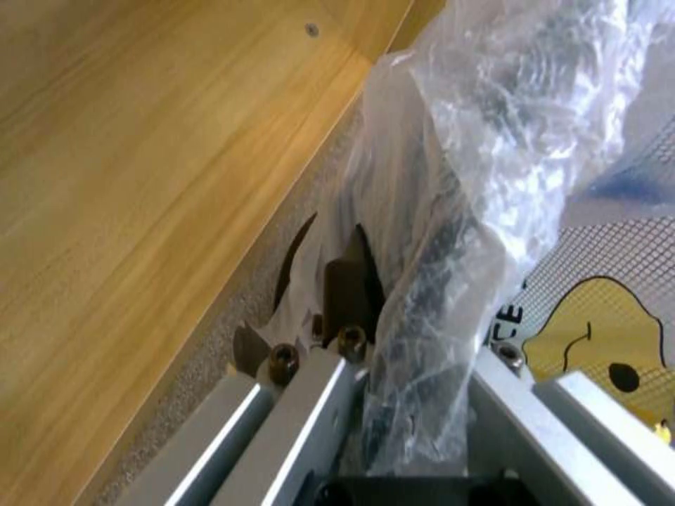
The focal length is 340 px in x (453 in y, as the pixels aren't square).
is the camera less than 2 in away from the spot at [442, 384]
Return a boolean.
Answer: false
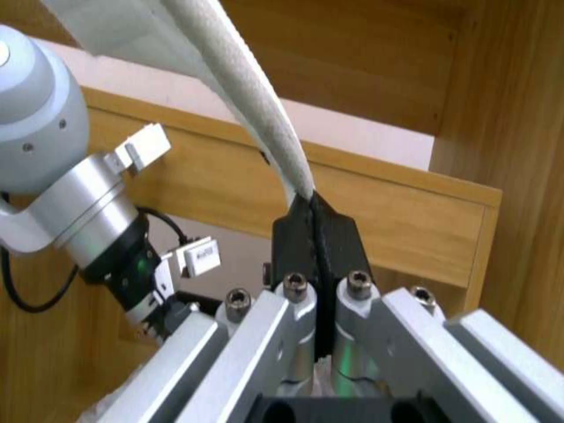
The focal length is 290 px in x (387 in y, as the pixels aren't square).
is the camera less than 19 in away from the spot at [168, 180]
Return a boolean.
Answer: true
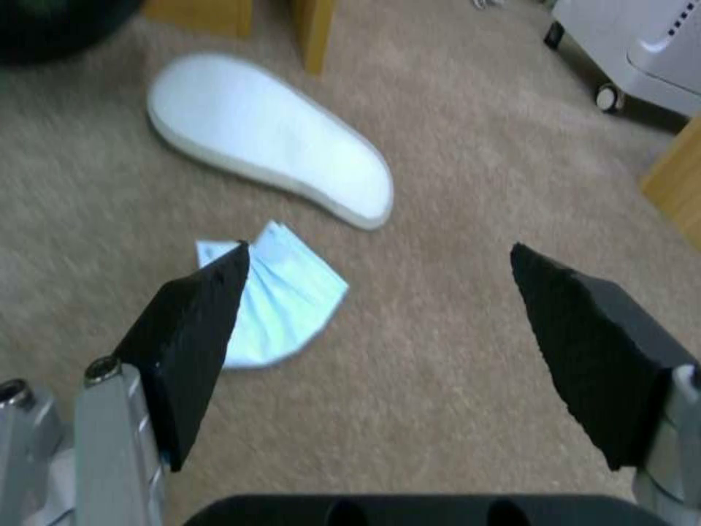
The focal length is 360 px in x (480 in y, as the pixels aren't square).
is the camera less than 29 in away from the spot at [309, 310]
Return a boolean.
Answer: true
